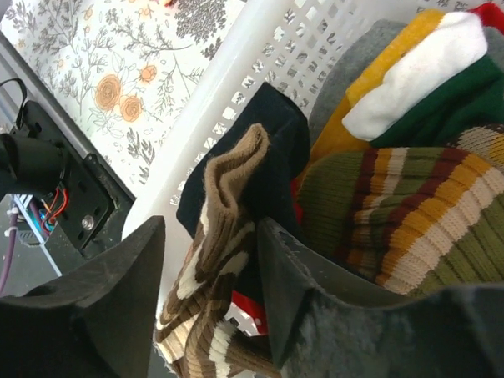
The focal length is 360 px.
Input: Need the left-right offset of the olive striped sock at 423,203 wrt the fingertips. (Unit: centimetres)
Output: Just about 9.1 cm right.
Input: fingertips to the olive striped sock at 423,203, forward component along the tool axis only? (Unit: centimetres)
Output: Approx. 0.9 cm.
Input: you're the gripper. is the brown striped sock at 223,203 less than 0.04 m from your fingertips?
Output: Yes.
